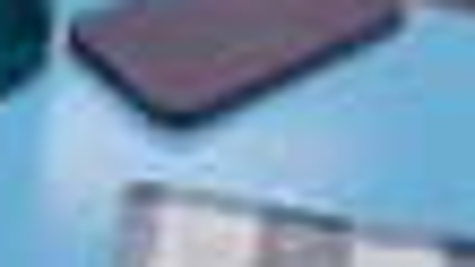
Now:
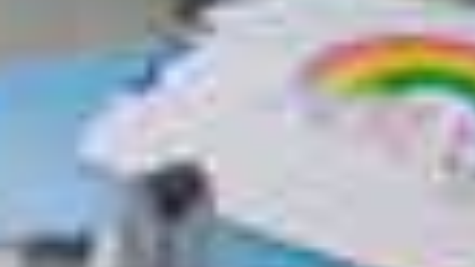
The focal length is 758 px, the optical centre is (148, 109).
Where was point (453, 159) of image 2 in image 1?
out of view
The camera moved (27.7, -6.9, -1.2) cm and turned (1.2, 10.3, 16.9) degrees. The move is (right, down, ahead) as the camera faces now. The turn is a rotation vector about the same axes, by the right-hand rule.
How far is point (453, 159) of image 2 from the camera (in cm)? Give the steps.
Match in image 1: out of view, so can't triangulate
Estimated depth ~ 33.6 cm
